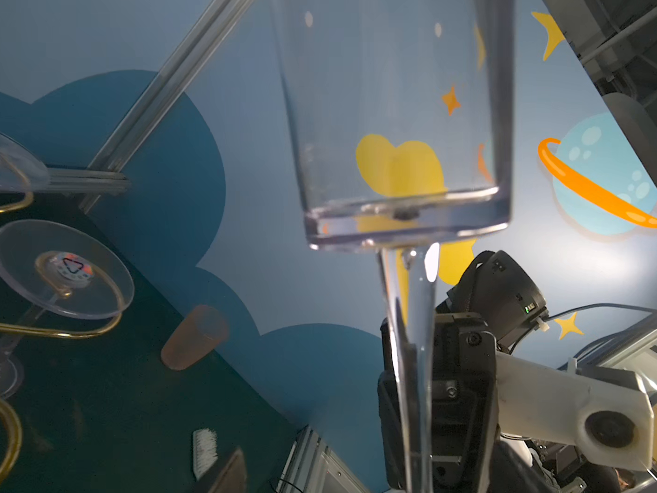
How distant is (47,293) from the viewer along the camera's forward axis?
0.198m

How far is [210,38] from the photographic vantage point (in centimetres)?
62.8

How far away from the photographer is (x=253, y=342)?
759 mm

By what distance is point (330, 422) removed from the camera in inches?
30.13

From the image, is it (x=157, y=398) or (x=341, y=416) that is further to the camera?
(x=341, y=416)

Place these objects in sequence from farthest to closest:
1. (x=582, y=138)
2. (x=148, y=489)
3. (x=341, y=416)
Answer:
(x=341, y=416)
(x=582, y=138)
(x=148, y=489)

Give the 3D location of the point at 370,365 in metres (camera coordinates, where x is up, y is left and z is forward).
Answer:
(-0.267, -0.102, 0.721)

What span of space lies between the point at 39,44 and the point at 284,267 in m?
0.465

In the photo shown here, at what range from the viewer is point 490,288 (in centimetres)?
24.5

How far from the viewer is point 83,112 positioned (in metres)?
0.616

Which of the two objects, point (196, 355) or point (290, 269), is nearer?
point (196, 355)

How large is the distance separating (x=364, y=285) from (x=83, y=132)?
1.948 feet

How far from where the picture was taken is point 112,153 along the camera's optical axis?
0.711m

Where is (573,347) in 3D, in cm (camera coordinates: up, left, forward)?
(-21.0, -54.7, 62.0)

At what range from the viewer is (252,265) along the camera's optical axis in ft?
2.382

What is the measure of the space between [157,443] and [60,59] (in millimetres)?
546

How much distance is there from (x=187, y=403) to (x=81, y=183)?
0.438 meters

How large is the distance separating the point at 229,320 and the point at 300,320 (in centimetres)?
16.8

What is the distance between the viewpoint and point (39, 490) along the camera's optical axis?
1.266 feet

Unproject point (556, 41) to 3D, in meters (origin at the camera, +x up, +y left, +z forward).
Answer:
(0.344, -0.411, 0.544)

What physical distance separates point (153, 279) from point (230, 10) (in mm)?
537

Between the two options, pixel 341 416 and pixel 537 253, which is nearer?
pixel 537 253

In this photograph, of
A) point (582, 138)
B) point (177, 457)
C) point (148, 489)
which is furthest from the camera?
point (582, 138)
